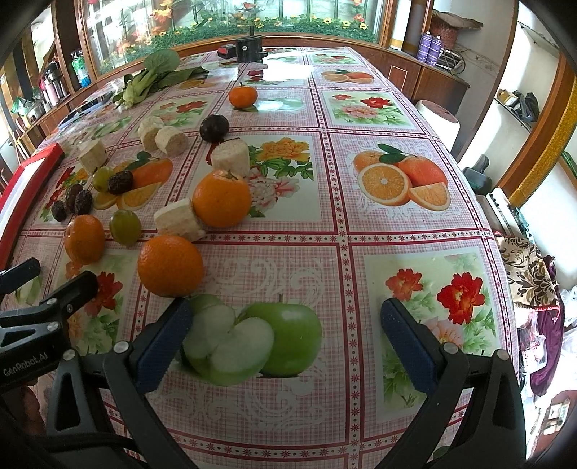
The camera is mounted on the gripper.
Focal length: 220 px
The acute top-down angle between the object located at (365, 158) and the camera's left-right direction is 35 deg.
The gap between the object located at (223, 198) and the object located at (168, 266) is 2.0 cm.
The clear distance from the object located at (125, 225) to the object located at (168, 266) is 3.7 cm.
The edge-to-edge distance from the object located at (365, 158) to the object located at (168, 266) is 13.0 cm.
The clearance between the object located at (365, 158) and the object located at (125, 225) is 16.3 cm.
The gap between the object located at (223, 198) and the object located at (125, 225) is 4.5 cm.
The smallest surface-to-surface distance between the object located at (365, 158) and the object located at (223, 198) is 8.9 cm.
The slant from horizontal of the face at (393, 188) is 2 deg.
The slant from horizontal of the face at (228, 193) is 38 deg.
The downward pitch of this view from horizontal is 58 deg.
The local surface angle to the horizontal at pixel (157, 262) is 22 deg.
